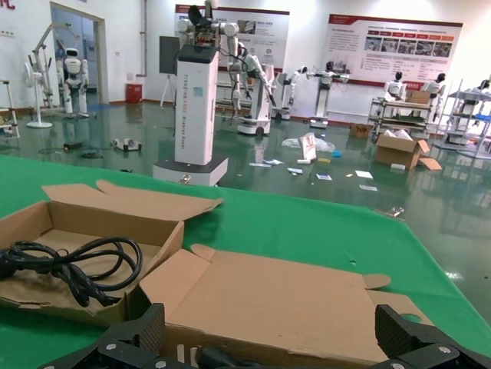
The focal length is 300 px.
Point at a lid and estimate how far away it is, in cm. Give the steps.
Location: (185, 209)
Edges: (44, 186), (206, 211)
Span in the image = √((206 - 44)² + (211 - 186)²) = 164 px
Actual span ≈ 30.8 cm
Distance = focal length · actual span / span in the image = 300 · 30.8 / 164 = 56.3 cm
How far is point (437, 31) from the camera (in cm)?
587.8
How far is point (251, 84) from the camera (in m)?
5.671
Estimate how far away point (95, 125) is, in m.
5.115
